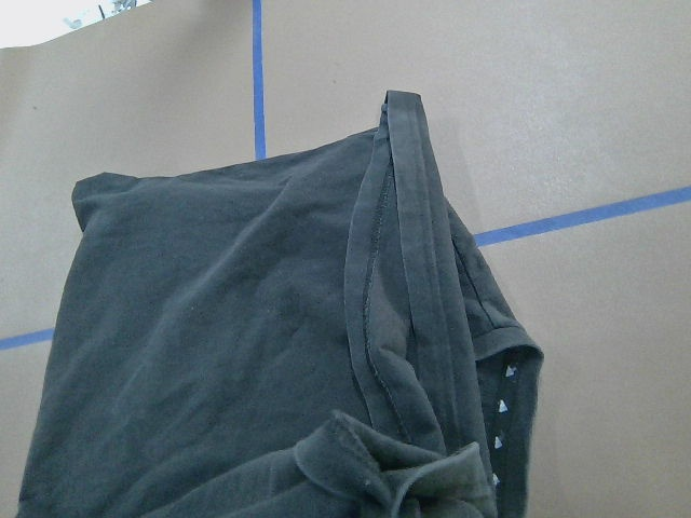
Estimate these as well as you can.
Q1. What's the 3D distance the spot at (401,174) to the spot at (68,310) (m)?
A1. 0.289 metres

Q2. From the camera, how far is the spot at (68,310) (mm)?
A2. 407 millimetres

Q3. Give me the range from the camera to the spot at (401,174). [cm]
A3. 35.5 centimetres

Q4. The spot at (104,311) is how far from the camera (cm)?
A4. 39.3 centimetres

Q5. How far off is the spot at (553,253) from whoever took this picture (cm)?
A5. 32.5 centimetres

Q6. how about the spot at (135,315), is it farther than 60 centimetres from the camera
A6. no

